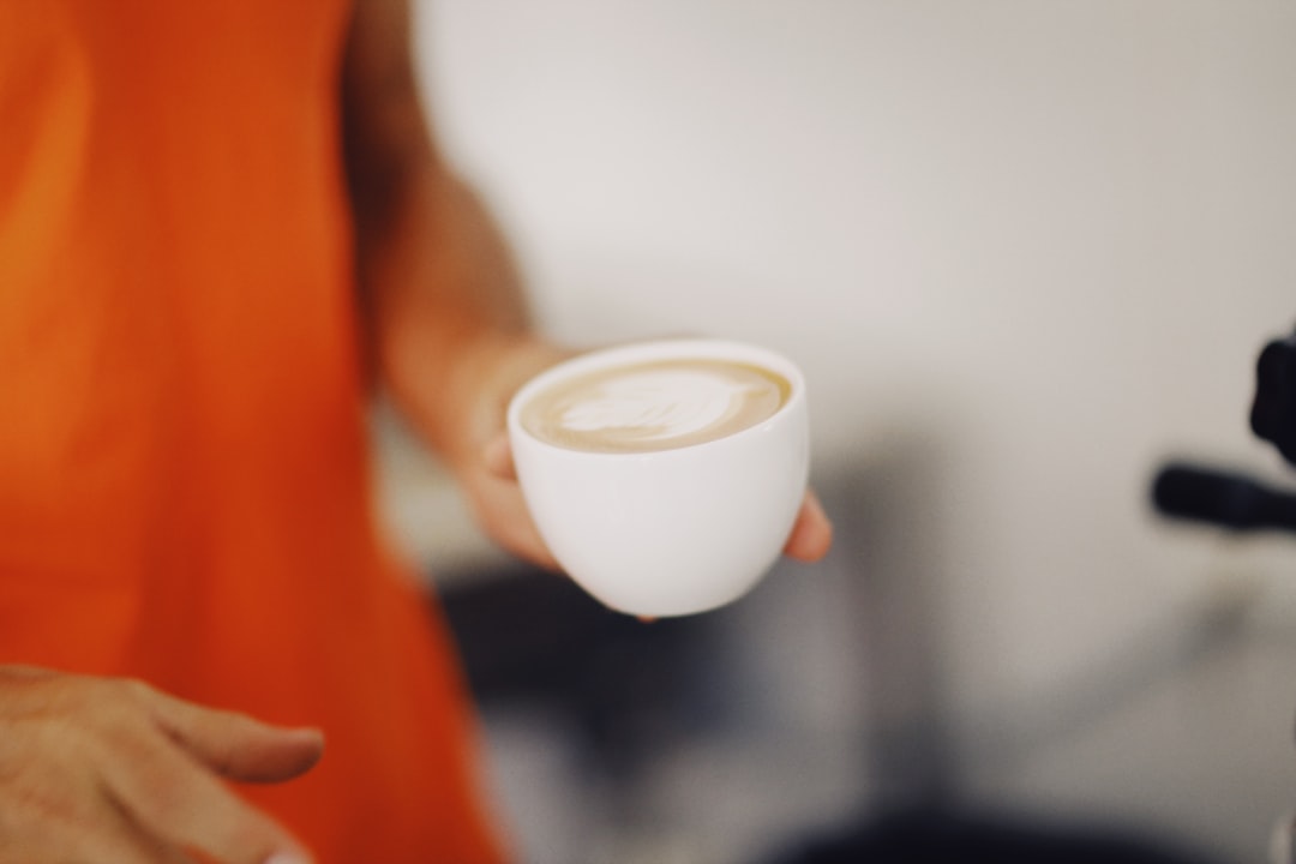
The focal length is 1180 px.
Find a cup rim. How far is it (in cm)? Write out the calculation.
Location: (659, 353)
Edge pixels: (508, 402), (798, 369)
Size in pixels = √((798 − 508)² + (402 − 369)²) = 292 px
Real size ≈ 9.4 cm
Distance = focal length × real size ÷ size in pixels = 1180 × 9.4 ÷ 292 = 38.0 cm
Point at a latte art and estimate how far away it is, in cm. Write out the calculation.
Location: (653, 406)
Edge pixels: (521, 419), (789, 390)
Size in pixels = √((789 − 521)² + (419 − 390)²) = 270 px
Real size ≈ 8.0 cm
Distance = focal length × real size ÷ size in pixels = 1180 × 8.0 ÷ 270 = 35.0 cm
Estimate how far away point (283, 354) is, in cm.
44.9
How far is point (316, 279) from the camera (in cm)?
45.6
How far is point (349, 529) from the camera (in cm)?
49.3
